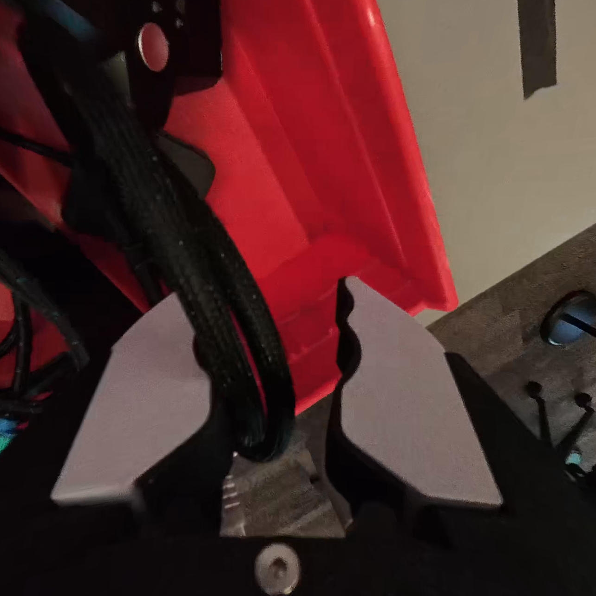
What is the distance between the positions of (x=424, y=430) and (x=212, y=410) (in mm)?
42

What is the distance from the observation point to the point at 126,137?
7.0 cm

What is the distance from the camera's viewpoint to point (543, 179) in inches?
11.48

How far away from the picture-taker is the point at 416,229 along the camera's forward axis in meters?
0.157

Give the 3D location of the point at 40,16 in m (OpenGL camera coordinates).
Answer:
(-0.057, 0.062, -0.082)

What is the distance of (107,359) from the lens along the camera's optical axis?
8.5 centimetres

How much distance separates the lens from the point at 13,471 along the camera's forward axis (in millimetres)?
61

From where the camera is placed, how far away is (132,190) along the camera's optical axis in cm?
7.0

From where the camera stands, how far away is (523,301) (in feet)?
4.637

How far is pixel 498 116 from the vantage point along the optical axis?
0.255m

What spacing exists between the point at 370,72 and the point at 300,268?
126 mm

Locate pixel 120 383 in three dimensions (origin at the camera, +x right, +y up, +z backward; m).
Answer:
(-0.039, -0.019, -0.079)

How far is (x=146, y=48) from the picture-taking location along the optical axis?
0.117 metres

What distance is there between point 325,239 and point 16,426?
0.663 ft

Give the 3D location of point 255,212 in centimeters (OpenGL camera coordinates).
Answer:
(-2.7, 5.1, -22.4)
